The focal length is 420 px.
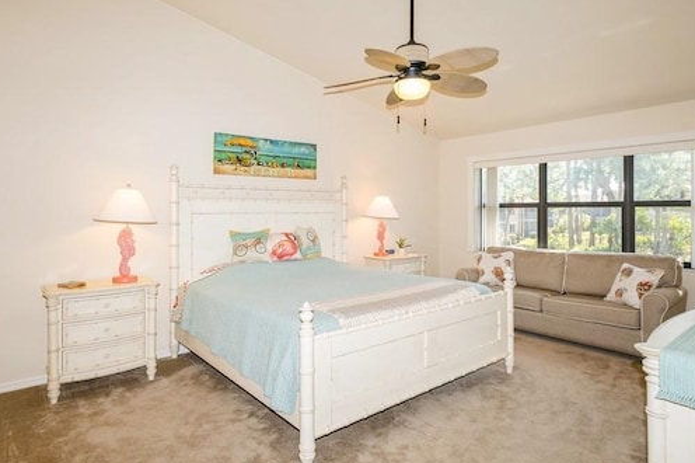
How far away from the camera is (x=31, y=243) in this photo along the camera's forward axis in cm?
325

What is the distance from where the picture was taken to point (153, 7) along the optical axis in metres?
3.74

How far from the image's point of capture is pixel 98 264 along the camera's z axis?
3564mm

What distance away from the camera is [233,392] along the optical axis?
3.20 metres

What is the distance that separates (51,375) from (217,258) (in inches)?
61.9

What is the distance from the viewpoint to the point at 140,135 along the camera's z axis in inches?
146

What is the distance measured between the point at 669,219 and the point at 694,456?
3885 mm

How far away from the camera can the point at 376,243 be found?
565cm

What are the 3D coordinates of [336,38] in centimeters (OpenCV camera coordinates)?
(-10, -183, 389)

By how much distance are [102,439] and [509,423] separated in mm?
2451

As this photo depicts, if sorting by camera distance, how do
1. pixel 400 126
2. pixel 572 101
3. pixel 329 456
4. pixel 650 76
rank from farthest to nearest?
pixel 400 126 > pixel 572 101 > pixel 650 76 > pixel 329 456

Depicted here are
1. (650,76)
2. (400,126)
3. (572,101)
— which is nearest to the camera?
(650,76)

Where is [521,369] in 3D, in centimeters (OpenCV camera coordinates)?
(146, 115, 361)

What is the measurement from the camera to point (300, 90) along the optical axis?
4.76 metres

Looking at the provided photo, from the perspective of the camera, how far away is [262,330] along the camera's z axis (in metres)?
2.58

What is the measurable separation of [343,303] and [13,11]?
10.9ft

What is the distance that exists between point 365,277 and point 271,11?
2.49 metres

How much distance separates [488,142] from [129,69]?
4529mm

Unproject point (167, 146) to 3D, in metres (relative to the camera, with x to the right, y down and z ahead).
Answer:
(-1.67, -0.79, 3.86)

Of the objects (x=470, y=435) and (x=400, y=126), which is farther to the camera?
(x=400, y=126)

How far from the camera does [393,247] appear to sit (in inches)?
230

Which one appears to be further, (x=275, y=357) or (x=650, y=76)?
(x=650, y=76)

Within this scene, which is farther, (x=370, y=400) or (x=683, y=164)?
(x=683, y=164)
